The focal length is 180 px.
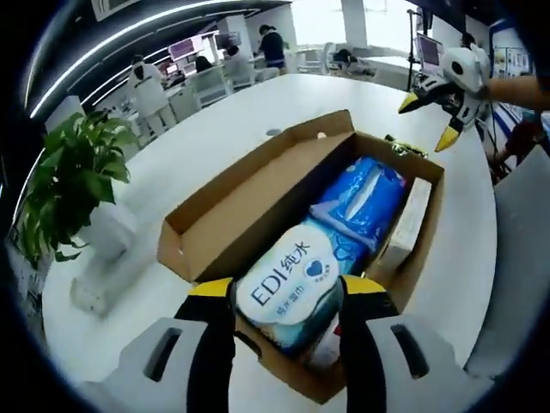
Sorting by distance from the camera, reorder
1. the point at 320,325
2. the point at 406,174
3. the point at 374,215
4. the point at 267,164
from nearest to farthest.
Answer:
the point at 320,325 → the point at 374,215 → the point at 406,174 → the point at 267,164

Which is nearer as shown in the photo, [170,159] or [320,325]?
[320,325]

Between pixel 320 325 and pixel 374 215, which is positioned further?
pixel 374 215

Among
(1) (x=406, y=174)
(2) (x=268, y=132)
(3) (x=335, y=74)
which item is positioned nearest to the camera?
(1) (x=406, y=174)

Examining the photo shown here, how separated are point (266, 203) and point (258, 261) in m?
0.06

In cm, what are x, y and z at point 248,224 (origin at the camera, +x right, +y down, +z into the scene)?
(-3.3, 2.4, 17.5)

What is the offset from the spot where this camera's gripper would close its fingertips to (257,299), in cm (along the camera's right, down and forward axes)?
(-2.1, 4.1, 2.3)

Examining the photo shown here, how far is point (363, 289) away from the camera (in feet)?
0.27

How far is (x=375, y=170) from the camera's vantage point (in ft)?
0.76

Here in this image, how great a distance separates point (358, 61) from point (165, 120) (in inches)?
158.09

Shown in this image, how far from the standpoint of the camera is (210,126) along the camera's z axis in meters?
0.59

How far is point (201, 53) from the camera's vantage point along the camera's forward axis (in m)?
2.32

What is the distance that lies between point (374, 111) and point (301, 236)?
51.2cm

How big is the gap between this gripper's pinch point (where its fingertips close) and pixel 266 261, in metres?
0.05

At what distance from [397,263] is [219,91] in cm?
280.4

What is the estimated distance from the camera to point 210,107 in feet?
2.52

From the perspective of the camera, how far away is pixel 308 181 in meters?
0.21

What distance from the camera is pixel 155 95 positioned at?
5.413 ft

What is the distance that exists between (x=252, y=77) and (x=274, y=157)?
284.4 cm

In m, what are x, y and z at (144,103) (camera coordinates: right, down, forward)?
(-1.806, -1.250, 1.621)

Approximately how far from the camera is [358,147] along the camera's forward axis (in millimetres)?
261

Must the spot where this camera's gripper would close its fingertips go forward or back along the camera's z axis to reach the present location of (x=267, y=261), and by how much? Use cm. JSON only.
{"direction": "forward", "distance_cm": 4.7}

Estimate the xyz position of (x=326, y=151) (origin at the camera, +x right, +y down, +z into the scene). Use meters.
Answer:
(0.059, -0.065, 0.235)

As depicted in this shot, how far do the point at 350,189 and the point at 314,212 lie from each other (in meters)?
0.05

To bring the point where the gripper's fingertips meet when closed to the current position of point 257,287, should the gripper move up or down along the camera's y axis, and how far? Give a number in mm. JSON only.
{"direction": "down", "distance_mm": 32}

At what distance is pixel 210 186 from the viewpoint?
28.4 centimetres

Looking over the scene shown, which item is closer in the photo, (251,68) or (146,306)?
(146,306)
